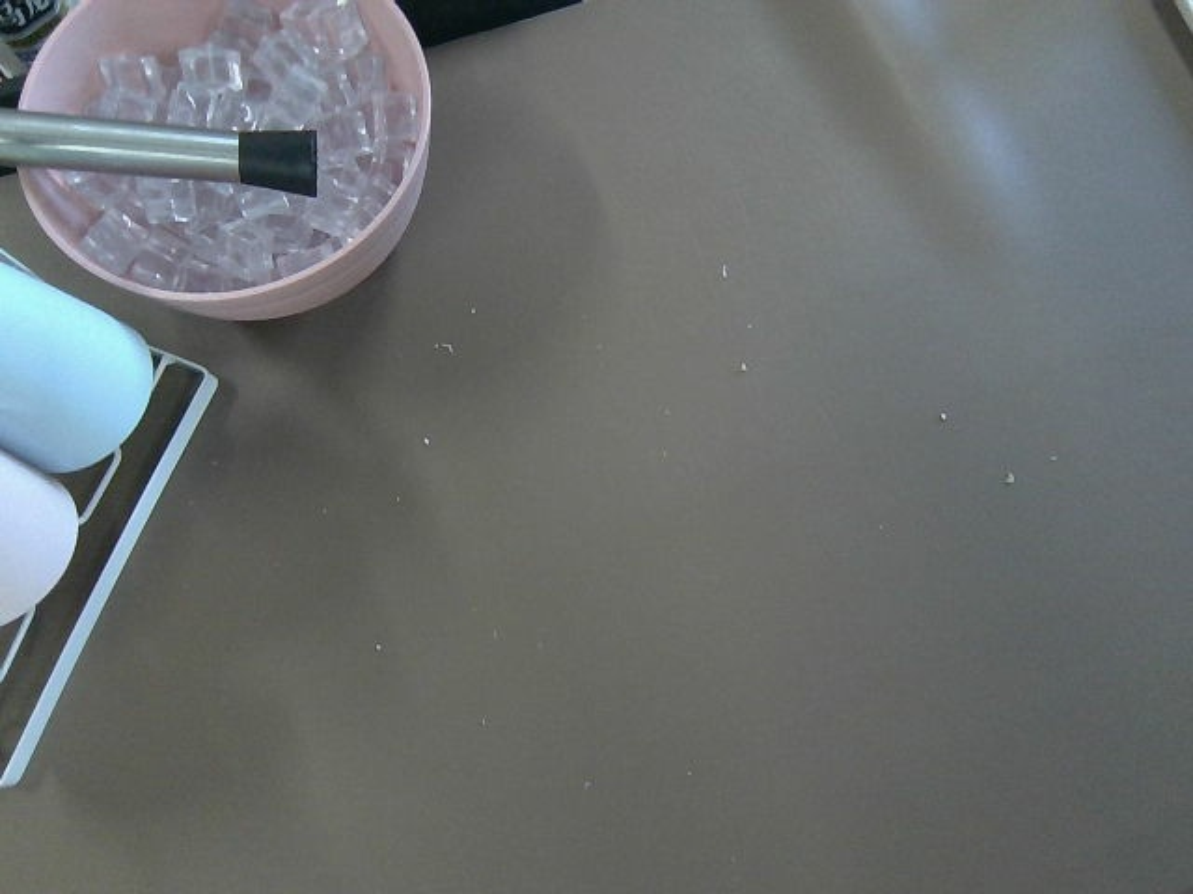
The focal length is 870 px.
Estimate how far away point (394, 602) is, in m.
0.448
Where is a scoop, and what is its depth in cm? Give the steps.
Pixel: (274, 159)
Edge pixels: (156, 176), (160, 126)
Apparent span = √((160 - 156)² + (176 - 126)²) = 50 px
True span ≈ 2.3 cm
Distance from the camera = focal length × true span / apparent span = 870 × 2.3 / 50 = 40.0 cm
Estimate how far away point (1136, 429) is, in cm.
48.1
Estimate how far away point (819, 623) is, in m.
0.450
